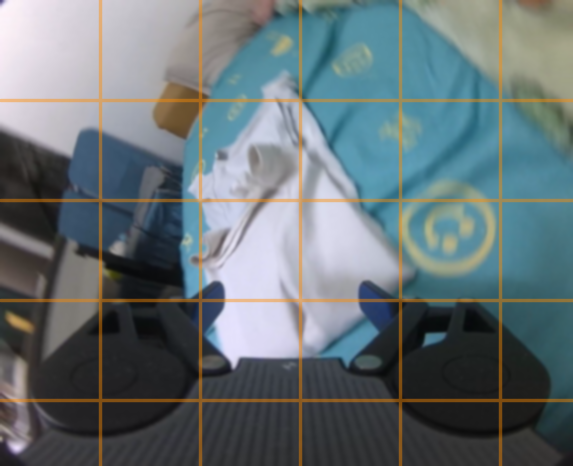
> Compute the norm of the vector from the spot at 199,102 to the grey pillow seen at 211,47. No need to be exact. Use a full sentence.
The Euclidean distance from the spot at 199,102 to the grey pillow seen at 211,47 measures 10 in.
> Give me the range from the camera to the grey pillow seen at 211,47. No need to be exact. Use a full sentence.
The grey pillow seen at 211,47 appears at a camera distance of 31 in.
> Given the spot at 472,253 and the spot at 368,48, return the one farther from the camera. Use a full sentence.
Comparing the spot at 368,48 and the spot at 472,253, the more distant object is the spot at 368,48.
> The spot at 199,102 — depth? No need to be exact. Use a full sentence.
The z-distance from the camera to the spot at 199,102 is 38 in.
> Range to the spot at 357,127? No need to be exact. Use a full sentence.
The z-distance from the camera to the spot at 357,127 is 12 in.
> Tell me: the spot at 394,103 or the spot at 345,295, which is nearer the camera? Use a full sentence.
Depth-wise, of the spot at 394,103 and the spot at 345,295, the nearer is the spot at 345,295.
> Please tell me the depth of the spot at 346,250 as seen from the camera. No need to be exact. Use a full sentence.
Measured from the camera, the spot at 346,250 is 9 in away.
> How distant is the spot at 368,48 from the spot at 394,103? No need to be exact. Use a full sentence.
distance from the spot at 394,103 to the spot at 368,48 is roughly 6 in
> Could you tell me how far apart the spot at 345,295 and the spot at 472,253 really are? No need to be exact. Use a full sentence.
Taking depth into account, the spot at 345,295 and the spot at 472,253 are 4 in apart.
